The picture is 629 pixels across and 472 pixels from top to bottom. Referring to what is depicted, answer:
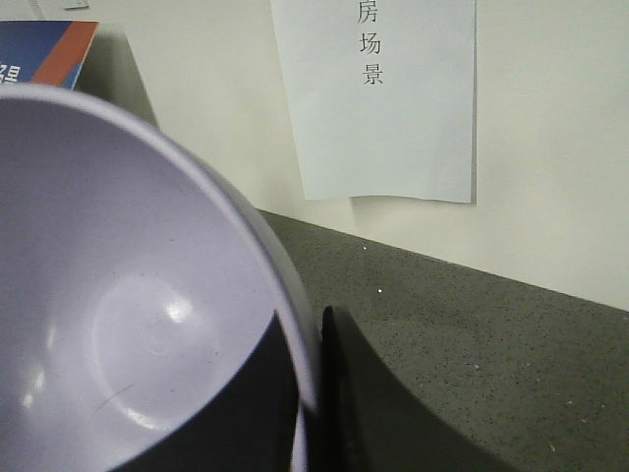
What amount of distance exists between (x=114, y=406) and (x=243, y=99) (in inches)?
24.37

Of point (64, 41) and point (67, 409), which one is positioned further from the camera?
point (64, 41)

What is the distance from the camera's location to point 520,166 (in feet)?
1.698

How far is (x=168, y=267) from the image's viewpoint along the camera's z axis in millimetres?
156

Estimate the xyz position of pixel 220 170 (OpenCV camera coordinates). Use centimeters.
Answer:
(-16.9, -9.1, 87.4)

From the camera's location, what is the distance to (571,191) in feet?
1.639

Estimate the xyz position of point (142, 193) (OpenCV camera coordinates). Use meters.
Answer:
(-0.050, -0.008, 0.140)

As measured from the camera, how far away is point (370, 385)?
0.080m

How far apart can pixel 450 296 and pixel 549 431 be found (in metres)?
0.193

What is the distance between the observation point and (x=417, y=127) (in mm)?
547

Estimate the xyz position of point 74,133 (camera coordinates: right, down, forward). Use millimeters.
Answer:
(-60, -22, 123)

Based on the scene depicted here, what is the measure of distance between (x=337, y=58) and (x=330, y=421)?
0.493 metres

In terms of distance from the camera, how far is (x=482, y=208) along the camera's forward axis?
579mm

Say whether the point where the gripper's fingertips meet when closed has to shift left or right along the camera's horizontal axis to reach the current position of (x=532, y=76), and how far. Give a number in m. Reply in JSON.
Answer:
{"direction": "right", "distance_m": 0.204}

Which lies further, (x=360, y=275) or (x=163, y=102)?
(x=163, y=102)

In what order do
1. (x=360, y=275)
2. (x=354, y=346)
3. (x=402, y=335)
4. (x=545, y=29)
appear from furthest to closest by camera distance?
1. (x=360, y=275)
2. (x=402, y=335)
3. (x=545, y=29)
4. (x=354, y=346)

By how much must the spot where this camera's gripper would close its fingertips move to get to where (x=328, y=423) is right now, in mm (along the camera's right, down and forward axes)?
(3, 6, -33)

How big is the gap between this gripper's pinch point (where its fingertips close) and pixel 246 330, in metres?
0.034

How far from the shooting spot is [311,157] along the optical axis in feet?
2.008

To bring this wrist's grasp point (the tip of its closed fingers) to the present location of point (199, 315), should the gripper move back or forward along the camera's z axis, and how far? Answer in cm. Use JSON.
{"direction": "forward", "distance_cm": 3.6}

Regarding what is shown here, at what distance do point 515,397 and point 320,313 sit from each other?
24.7cm

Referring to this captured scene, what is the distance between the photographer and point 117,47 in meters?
0.846

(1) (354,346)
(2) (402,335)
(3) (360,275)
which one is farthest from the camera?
(3) (360,275)

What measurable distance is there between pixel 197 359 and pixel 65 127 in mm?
80

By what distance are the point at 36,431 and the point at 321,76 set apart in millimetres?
468

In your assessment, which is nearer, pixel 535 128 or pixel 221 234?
pixel 221 234

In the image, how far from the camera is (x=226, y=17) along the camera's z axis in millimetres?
651
